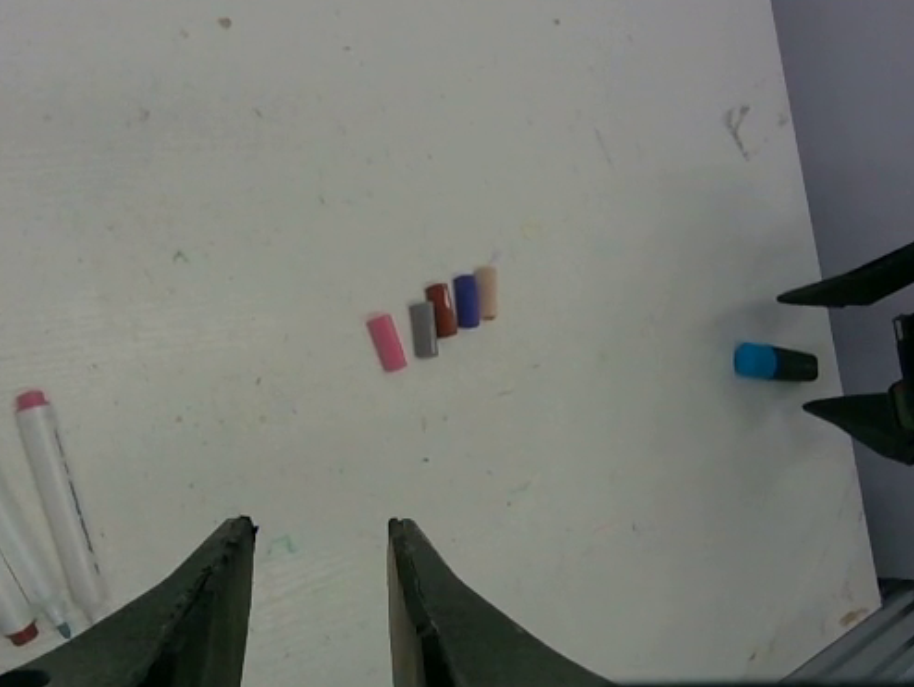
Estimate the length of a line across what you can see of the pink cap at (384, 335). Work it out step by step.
True span ≈ 3.0 cm
Edge pixels: (378, 316), (395, 369)
Span in the image = √((395 - 378)² + (369 - 316)²) = 56 px
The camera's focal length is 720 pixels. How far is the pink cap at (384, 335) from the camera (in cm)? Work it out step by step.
Distance from the camera = focal length × true span / span in the image = 720 × 3.0 / 56 = 38.6 cm
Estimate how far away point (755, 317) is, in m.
0.582
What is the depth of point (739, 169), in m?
0.586
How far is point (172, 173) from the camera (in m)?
0.342
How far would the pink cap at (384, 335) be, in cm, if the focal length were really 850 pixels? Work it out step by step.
Distance from the camera = focal length × true span / span in the image = 850 × 3.0 / 56 = 45.5 cm
